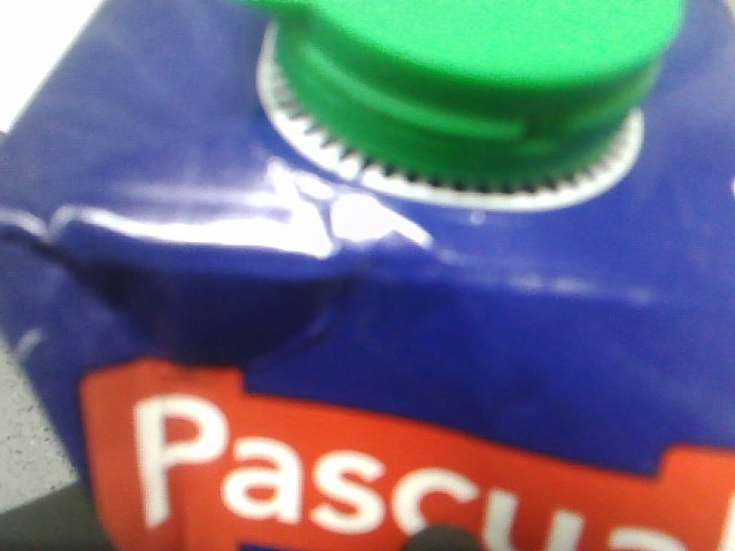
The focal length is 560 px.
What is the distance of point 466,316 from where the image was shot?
7.2 centimetres

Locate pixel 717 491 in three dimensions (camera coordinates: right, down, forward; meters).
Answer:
(0.048, 0.033, 0.077)

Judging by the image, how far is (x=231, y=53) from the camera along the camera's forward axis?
0.289 ft

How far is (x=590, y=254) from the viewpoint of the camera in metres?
0.07

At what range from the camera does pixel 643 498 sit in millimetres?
80

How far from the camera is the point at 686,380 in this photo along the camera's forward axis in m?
0.07

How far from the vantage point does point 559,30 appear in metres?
0.07

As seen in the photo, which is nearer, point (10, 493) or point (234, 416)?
point (234, 416)

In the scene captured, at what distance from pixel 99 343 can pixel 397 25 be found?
0.06 m

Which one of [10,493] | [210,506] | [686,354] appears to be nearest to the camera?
[686,354]

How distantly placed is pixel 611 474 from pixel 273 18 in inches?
3.33

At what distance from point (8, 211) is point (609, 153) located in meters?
0.08

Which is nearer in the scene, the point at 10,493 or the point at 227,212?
the point at 227,212

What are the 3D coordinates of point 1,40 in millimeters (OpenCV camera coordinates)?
(-169, -97, 262)

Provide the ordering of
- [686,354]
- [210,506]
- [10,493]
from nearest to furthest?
[686,354] → [210,506] → [10,493]

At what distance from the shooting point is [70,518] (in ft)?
0.33

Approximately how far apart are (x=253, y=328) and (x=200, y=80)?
0.04 metres

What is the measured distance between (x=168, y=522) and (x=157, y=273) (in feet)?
0.17

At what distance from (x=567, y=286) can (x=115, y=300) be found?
0.194ft

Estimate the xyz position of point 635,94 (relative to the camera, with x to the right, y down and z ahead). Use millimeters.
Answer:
(36, -21, 77)

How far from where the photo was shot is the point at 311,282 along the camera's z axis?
0.232ft

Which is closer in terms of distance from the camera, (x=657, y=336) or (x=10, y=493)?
(x=657, y=336)

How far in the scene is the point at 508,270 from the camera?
7.0 cm
